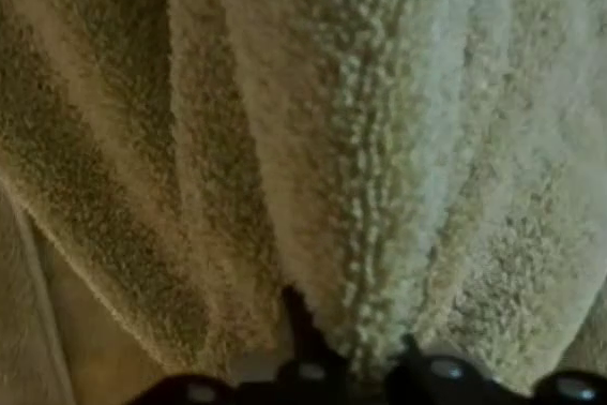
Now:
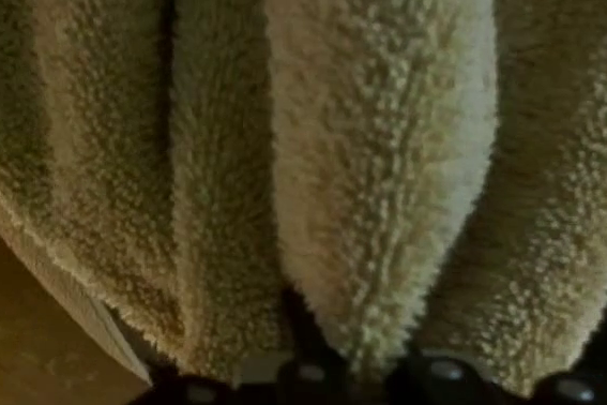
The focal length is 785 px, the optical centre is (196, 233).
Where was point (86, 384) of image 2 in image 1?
out of view
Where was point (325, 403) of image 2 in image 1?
on the gripper
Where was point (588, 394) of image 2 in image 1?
on the gripper
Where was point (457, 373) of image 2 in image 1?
on the gripper
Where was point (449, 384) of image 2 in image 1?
on the gripper
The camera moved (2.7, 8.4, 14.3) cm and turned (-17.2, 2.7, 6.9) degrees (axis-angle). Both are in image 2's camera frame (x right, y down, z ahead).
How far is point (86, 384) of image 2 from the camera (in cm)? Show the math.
Same point in image 1: out of view, so can't triangulate
Depth by eye ≈ 67.4 cm
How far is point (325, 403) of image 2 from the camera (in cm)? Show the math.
Same point in image 1: it moves with the camera, so can't triangulate
Depth by eye ≈ 11.7 cm
